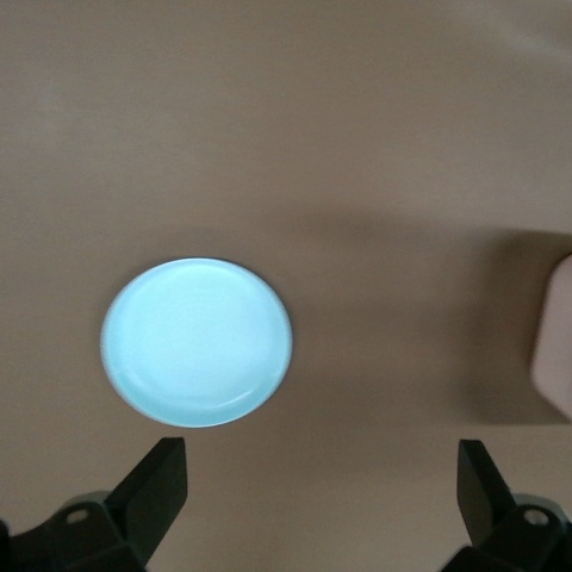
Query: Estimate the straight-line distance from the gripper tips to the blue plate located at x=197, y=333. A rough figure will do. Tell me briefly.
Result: The blue plate located at x=197, y=333 is located 14 inches from the end effector's fingertips.
